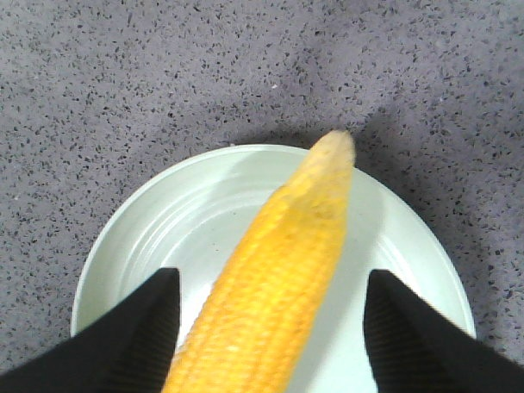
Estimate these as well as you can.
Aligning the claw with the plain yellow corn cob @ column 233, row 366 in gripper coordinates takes 15 mm left and 41 mm down.
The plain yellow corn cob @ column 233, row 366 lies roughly 48 mm from the fingertips.
